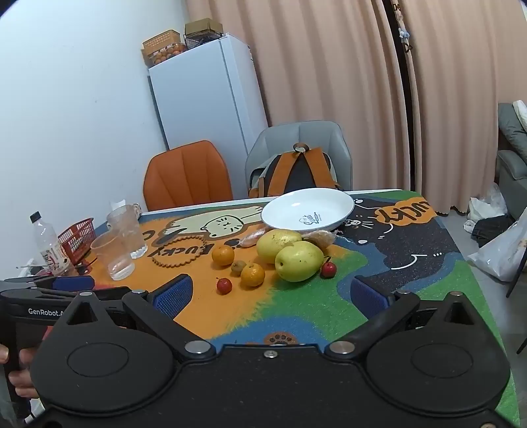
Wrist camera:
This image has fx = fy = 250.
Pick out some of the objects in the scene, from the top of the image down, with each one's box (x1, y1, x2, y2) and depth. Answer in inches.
white refrigerator: [149, 34, 268, 199], 46.0 in
gray chair: [245, 120, 352, 191], 42.4 in
orange chair: [143, 140, 233, 211], 50.2 in
orange and black backpack: [249, 143, 340, 198], 36.9 in
white plate: [261, 188, 354, 232], 23.1 in
clear plastic cup: [107, 205, 148, 259], 20.3 in
red plastic basket: [58, 218, 96, 265], 24.6 in
green pear: [256, 229, 302, 264], 16.3 in
clear plastic cup: [91, 230, 135, 281], 17.7 in
green pear: [275, 241, 324, 282], 14.0 in
orange tangerine: [211, 245, 235, 266], 17.8 in
red cherry: [320, 261, 337, 278], 14.8 in
orange tangerine: [240, 263, 265, 287], 15.2 in
red cherry: [216, 278, 232, 295], 15.5 in

